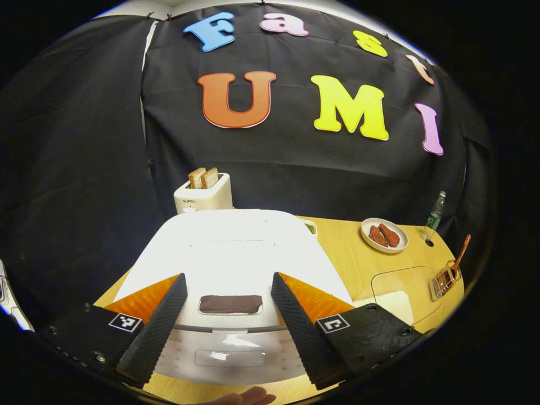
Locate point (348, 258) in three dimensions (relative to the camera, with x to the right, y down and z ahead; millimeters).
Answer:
(217, 165, 429)

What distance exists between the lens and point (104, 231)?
1.574 feet

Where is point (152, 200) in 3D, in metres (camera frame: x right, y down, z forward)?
(-0.510, -0.012, 0.666)

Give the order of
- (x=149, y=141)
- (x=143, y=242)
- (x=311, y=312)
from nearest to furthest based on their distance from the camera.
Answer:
(x=311, y=312)
(x=149, y=141)
(x=143, y=242)

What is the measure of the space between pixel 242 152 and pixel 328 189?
369 millimetres

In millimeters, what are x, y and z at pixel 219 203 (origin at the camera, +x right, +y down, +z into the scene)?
(-128, 2, 439)

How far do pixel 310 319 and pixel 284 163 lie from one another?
620 millimetres

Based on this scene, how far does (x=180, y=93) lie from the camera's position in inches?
20.41

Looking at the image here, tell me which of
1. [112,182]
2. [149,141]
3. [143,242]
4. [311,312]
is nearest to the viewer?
[311,312]

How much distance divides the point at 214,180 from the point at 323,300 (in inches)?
17.52

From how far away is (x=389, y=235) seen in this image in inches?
19.50

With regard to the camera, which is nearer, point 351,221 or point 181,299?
point 181,299

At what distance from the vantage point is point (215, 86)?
0.52m

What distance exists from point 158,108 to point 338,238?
2.797 ft

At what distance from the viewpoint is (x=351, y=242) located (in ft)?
1.63

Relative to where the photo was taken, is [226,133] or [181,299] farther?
[226,133]

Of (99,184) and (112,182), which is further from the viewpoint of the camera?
(112,182)

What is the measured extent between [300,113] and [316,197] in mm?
368

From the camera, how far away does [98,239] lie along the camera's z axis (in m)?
0.45

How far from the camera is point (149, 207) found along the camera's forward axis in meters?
0.66

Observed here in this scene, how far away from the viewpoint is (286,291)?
0.398 ft

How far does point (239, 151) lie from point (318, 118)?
1.080 ft

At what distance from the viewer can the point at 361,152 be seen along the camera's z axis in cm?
61.0
